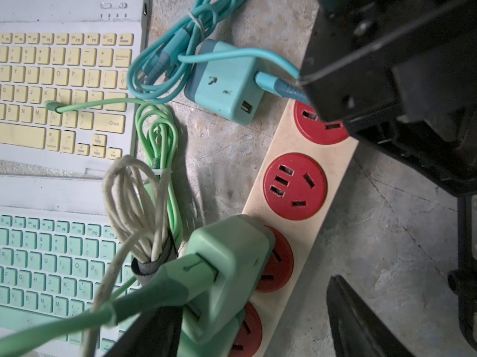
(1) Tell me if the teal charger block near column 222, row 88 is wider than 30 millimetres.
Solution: yes
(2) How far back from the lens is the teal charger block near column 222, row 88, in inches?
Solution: Close to 5.6 inches.
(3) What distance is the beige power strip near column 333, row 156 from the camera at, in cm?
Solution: I'd say 13.1 centimetres.
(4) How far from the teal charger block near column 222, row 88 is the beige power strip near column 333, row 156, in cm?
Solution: Just about 7.7 centimetres.
